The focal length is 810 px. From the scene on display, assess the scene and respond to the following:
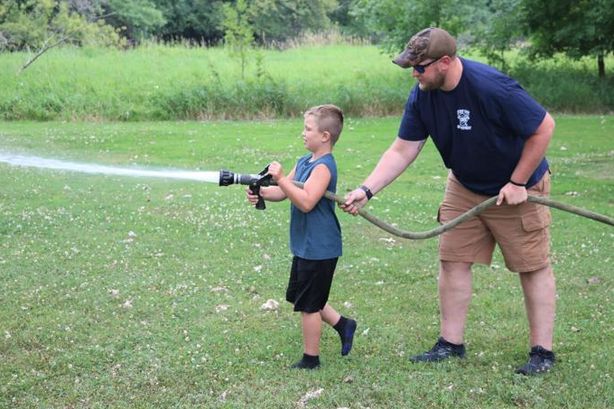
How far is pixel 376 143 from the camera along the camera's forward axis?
17630 mm

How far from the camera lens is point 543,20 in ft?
83.4

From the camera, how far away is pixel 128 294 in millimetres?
7126

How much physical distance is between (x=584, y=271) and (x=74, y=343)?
4.87 metres

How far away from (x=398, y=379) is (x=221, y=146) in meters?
11.8

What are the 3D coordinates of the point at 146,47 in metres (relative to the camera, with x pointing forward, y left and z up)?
(35.31, 6.94, 6.80)

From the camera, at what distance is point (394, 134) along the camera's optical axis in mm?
18944

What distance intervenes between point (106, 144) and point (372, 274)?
34.7 ft

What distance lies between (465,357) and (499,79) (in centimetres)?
195

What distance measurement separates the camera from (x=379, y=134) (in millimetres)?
19194

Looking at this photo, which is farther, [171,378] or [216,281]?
[216,281]

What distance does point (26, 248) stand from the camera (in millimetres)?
8678

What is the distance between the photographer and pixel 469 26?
2723 centimetres

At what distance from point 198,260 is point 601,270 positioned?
4014 mm

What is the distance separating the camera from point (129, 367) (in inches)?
216

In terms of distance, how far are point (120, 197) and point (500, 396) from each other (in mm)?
8016

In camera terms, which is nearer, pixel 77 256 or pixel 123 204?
pixel 77 256

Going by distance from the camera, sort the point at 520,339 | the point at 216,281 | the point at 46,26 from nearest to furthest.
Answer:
the point at 520,339 < the point at 216,281 < the point at 46,26

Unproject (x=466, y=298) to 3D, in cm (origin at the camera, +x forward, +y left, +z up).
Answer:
(561, -110, -65)

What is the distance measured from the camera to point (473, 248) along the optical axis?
5.51 m

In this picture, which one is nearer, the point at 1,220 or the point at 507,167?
the point at 507,167

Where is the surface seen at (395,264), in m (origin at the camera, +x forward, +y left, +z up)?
(8.33, -0.91, -0.61)

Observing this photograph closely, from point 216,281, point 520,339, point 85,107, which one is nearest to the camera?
point 520,339
